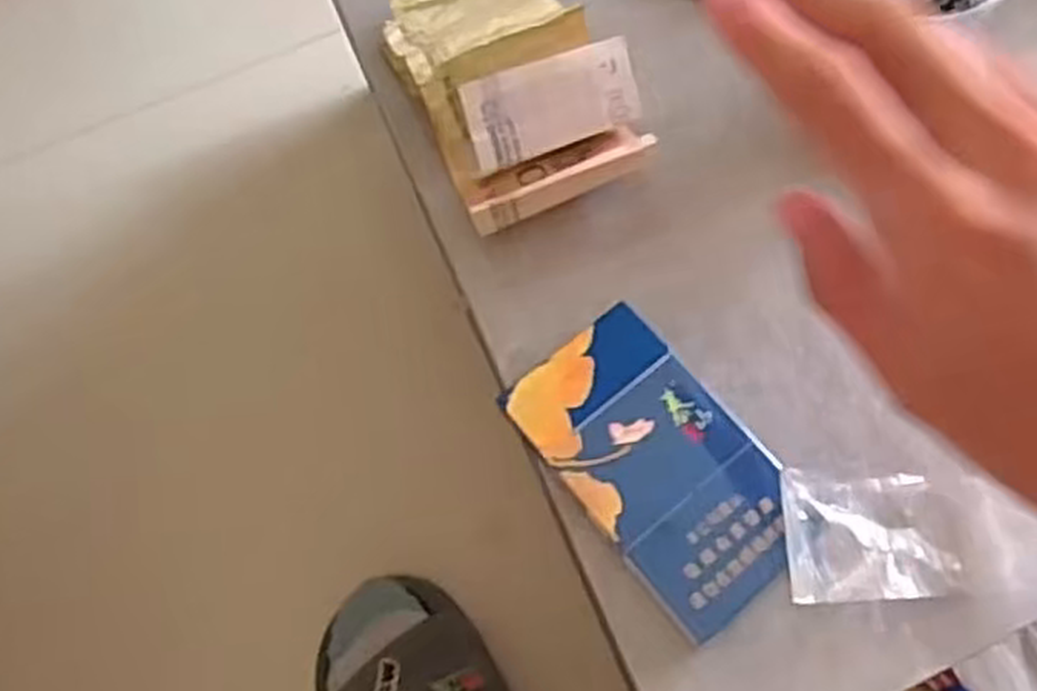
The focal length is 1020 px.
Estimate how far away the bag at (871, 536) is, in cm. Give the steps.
Endpoints: (785, 536), (956, 536)
Actual span ≈ 5.2 cm
Span in pixels = 956 − 785 = 171 px
Distance from the camera = focal length × actual span / span in pixels = 1020 × 5.2 / 171 = 31.0 cm
